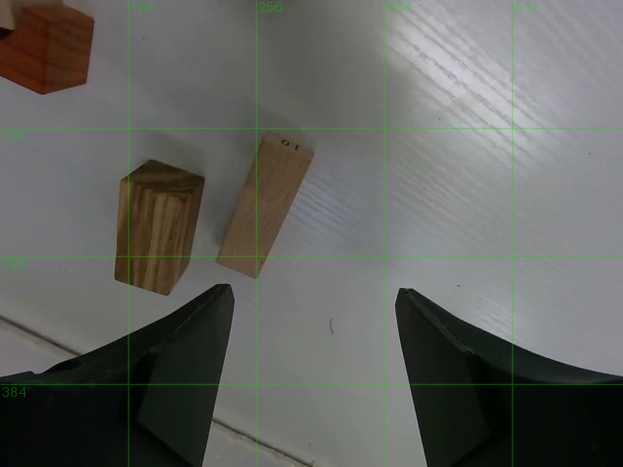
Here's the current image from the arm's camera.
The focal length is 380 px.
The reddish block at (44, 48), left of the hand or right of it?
Left.
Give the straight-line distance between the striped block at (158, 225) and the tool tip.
approx 8.5 centimeters
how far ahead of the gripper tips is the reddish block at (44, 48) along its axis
About 6.9 centimeters along the axis.
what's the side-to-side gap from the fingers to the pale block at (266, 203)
2.2 centimeters to the left to line up with the pale block at (266, 203).
